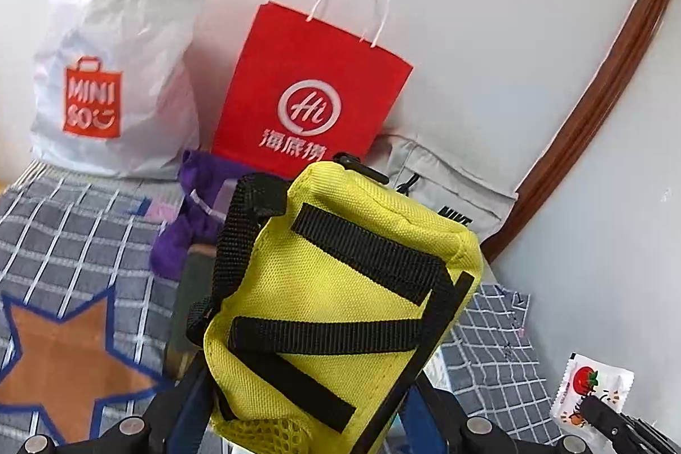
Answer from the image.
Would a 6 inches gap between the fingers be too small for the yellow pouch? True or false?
False
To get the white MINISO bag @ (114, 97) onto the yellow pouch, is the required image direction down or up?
Down
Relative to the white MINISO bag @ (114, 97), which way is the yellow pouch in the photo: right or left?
Right
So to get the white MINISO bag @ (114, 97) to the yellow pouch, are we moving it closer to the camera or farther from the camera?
Closer
